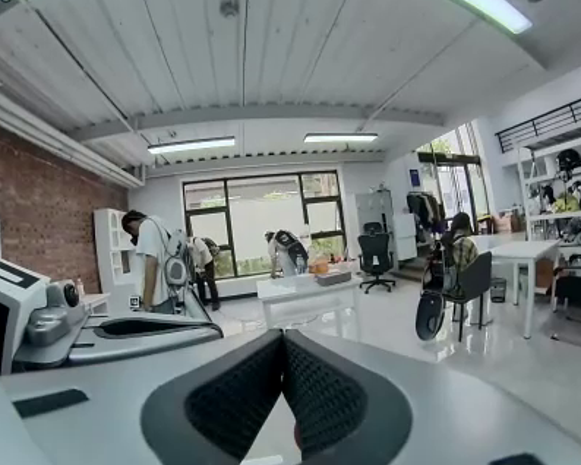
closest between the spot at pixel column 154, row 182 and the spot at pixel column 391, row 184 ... spot at pixel column 154, row 182
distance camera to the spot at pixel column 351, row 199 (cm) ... 473
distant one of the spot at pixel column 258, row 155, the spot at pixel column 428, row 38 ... spot at pixel column 258, row 155
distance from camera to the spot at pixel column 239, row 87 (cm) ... 219
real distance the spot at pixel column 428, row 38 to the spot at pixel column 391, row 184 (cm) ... 378
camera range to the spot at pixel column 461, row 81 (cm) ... 219
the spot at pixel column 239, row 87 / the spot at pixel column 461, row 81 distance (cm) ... 296
